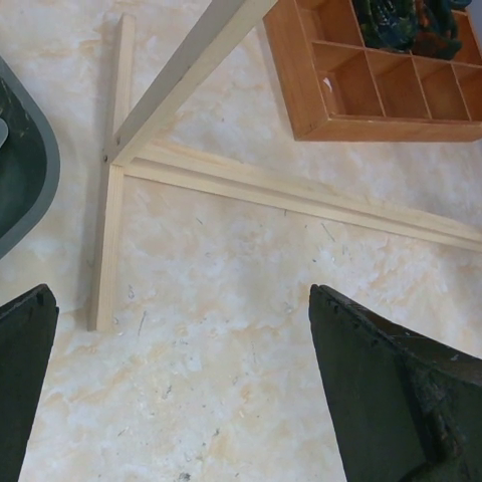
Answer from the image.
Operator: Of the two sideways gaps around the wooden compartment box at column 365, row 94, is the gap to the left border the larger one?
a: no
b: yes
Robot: b
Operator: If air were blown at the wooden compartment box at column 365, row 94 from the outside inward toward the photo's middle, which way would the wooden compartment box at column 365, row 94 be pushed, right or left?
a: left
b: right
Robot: a
